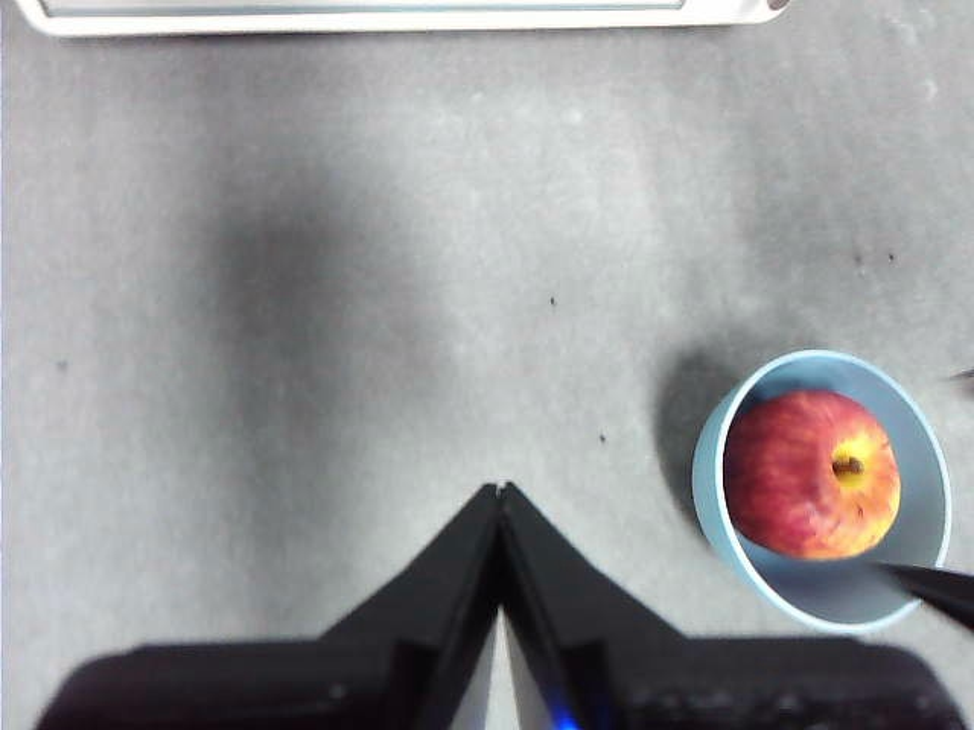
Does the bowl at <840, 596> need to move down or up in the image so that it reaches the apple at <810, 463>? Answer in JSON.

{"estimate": "up"}

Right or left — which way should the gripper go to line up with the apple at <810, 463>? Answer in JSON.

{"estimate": "right"}

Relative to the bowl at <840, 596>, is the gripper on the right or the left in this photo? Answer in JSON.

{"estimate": "left"}

